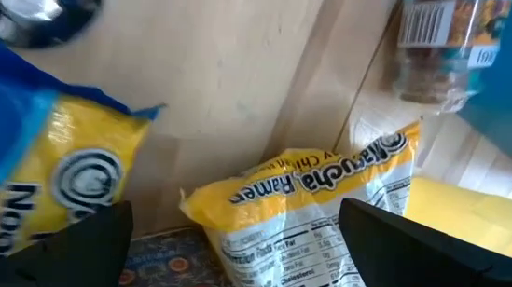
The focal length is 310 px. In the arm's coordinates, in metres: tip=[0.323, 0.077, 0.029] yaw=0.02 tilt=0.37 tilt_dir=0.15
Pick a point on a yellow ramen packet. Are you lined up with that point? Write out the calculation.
Yellow ramen packet: at (265, 211)
Where the gripper would land: (244, 217)
Offset right in the picture ≈ 0.011 m
Offset up in the picture ≈ -0.002 m
Picture right, in the arm's axes = (cos(yaw), sin(yaw)) = (cos(0.02), sin(0.02)) = (1.000, 0.020)
Picture up, in the arm's axes = (-sin(yaw), cos(yaw)) = (-0.020, 1.000)
Move = offset right × picture right + offset up × picture up = 0.011 × (1.000, 0.020) + (-0.002) × (-0.020, 1.000) = (0.011, -0.002) m
Goal = tip + move = (0.323, 0.077) + (0.011, -0.002) = (0.334, 0.075) m
Distance to move = √(0.011² + (-0.002)²) = 0.011 m
Lined up (within 0.02 m)? 0.011 < 0.02, so yes
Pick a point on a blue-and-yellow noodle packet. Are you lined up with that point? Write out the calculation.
Blue-and-yellow noodle packet: at (28, 139)
Where the gripper would land: (244, 217)
Offset right in the picture ≈ -0.064 m
Offset up in the picture ≈ 0.031 m
Picture right, in the arm's axes = (cos(yaw), sin(yaw)) = (cos(0.02), sin(0.02)) = (1.000, 0.020)
Picture up, in the arm's axes = (-sin(yaw), cos(yaw)) = (-0.020, 1.000)
Move = offset right × picture right + offset up × picture up = -0.064 × (1.000, 0.020) + 0.031 × (-0.020, 1.000) = (-0.065, 0.030) m
Goal = tip + move = (0.323, 0.077) + (-0.065, 0.030) = (0.258, 0.107) m
Distance to move = √((-0.065)² + 0.030²) = 0.072 m
Lined up (within 0.02 m)? 0.072 ≥ 0.02, so no
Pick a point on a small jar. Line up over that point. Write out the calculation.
Small jar: at (451, 28)
Where the gripper would land: (244, 217)
Offset right in the picture ≈ 0.108 m
Offset up in the picture ≈ 0.069 m
Picture right, in the arm's axes = (cos(yaw), sin(yaw)) = (cos(0.02), sin(0.02)) = (1.000, 0.020)
Picture up, in the arm's axes = (-sin(yaw), cos(yaw)) = (-0.020, 1.000)
Move = offset right × picture right + offset up × picture up = 0.108 × (1.000, 0.020) + 0.069 × (-0.020, 1.000) = (0.107, 0.071) m
Goal = tip + move = (0.323, 0.077) + (0.107, 0.071) = (0.430, 0.148) m
Distance to move = √(0.107² + 0.071²) = 0.128 m
Lined up already (within 0.02 m)? 0.128 ≥ 0.02, so no
